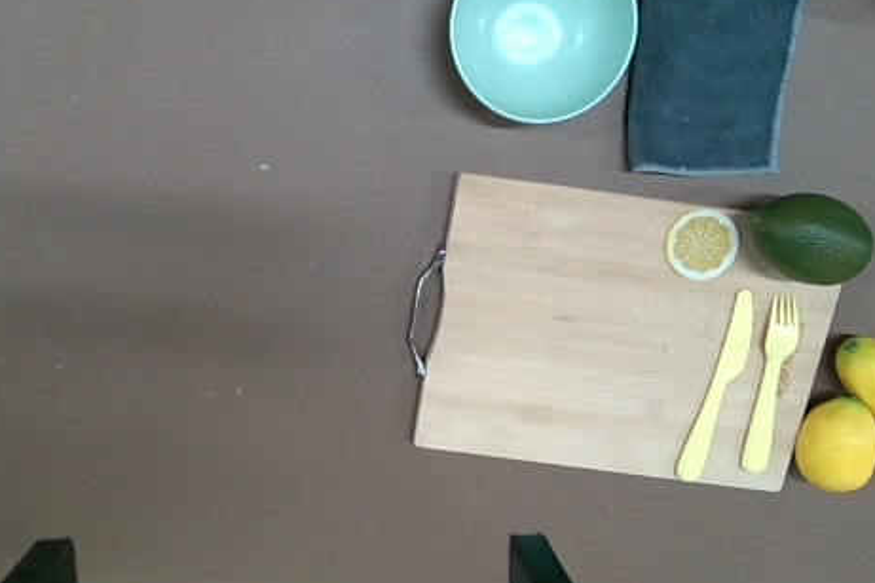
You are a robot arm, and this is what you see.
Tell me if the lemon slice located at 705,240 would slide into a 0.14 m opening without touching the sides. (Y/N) Y
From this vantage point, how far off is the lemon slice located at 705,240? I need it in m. 0.590
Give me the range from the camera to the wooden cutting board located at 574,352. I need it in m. 0.615
